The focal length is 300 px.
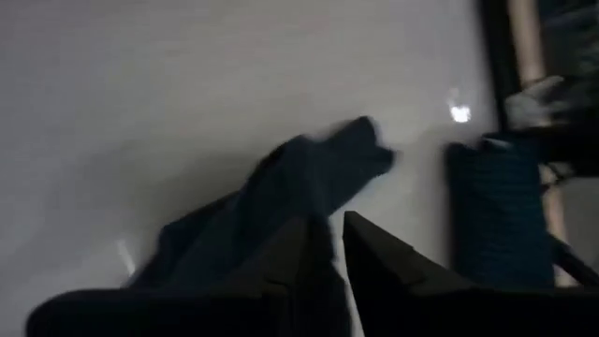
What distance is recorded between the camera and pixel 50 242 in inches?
7.29

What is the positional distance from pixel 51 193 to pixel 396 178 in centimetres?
31.1

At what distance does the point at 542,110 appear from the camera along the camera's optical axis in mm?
494

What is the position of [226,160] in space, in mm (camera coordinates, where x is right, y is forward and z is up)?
(-61, 244, 9)

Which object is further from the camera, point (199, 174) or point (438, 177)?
point (438, 177)

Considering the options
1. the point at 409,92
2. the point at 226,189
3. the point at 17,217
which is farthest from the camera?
the point at 409,92

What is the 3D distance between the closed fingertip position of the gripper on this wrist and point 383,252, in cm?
3.9

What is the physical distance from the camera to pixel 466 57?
42.8 centimetres

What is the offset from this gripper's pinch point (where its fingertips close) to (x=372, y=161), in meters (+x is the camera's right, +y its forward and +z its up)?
(0.063, 0.202, 0.030)

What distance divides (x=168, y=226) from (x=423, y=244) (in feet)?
0.98

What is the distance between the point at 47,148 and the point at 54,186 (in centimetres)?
2.4

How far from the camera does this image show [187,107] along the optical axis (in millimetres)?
229

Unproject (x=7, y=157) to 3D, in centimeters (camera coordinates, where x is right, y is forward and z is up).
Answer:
(-17.2, 17.5, 0.8)

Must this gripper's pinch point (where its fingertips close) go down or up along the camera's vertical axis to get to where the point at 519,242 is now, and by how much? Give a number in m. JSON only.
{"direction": "down", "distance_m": 0.070}

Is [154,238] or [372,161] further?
[372,161]

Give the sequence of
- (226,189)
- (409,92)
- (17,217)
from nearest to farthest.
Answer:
1. (17,217)
2. (226,189)
3. (409,92)

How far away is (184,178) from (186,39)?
10.5 centimetres

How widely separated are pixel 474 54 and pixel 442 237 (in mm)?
269

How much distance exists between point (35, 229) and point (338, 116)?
251mm

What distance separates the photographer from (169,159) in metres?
0.22

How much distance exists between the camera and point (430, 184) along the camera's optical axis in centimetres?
38.3

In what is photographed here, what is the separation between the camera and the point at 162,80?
21.9 centimetres

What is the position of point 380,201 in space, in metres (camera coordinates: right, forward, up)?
(0.087, 0.336, -0.033)

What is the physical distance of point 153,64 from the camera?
0.22 meters

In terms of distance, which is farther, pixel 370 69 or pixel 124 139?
pixel 370 69

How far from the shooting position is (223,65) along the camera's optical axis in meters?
0.24

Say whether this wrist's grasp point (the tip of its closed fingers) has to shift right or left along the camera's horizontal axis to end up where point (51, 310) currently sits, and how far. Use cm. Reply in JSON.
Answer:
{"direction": "left", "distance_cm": 3.9}
